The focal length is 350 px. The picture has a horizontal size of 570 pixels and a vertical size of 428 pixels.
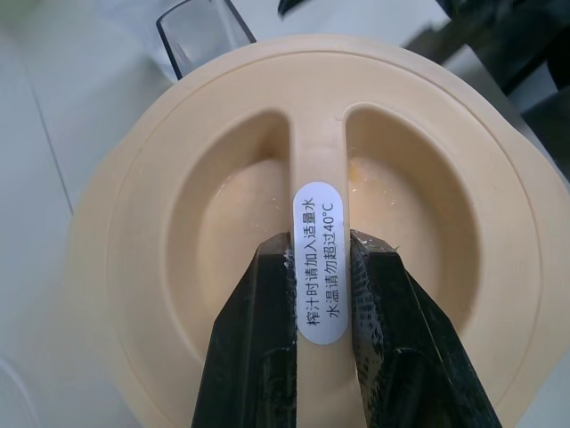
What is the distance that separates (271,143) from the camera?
0.375 feet

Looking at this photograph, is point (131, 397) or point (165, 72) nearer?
point (131, 397)

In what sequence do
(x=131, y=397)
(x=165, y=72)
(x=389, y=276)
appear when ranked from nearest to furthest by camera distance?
(x=389, y=276)
(x=131, y=397)
(x=165, y=72)

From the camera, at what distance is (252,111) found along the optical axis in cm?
10.7

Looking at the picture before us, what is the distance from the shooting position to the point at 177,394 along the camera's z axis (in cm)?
9.3

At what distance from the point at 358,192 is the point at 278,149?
30 millimetres

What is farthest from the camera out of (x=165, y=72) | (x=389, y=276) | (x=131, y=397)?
(x=165, y=72)

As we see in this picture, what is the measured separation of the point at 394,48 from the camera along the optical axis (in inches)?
4.48

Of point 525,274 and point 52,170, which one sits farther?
point 52,170

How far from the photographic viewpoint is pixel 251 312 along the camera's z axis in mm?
66

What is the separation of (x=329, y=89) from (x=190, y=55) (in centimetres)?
25.8

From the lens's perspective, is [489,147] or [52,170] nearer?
[489,147]

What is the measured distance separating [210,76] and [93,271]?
2.74 inches

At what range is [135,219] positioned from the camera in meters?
0.10

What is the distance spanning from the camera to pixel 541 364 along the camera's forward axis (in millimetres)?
89

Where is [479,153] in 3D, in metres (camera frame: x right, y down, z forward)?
(0.059, -0.018, 0.104)

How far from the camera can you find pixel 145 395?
93 millimetres

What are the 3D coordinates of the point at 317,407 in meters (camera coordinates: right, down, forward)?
(0.009, 0.047, 0.085)

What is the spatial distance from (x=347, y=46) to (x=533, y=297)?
0.303 ft

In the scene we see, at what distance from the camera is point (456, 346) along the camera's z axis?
0.06m

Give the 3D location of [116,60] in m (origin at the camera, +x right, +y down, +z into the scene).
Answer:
(-0.161, -0.150, 0.337)

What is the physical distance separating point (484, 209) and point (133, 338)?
0.10 metres
